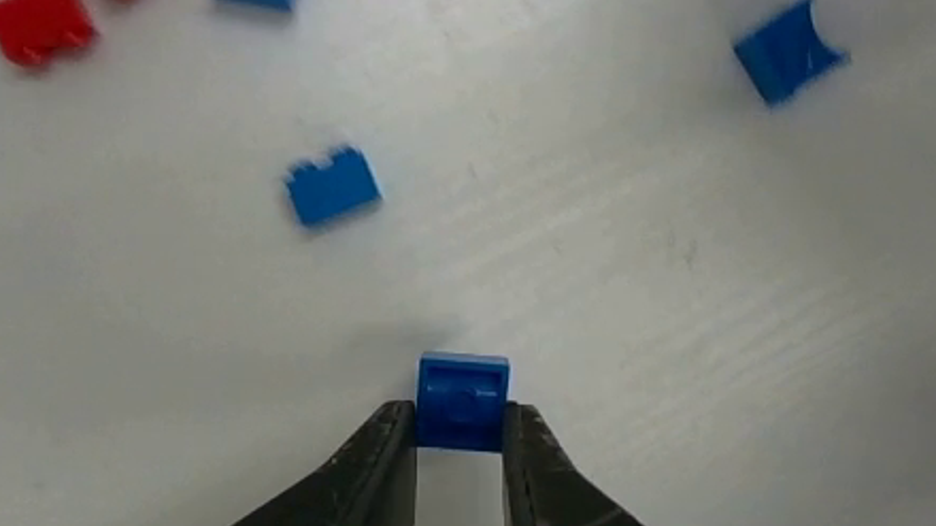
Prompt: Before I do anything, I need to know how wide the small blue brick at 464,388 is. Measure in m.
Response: ~0.015 meters

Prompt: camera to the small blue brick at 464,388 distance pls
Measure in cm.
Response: ~14.6 centimeters

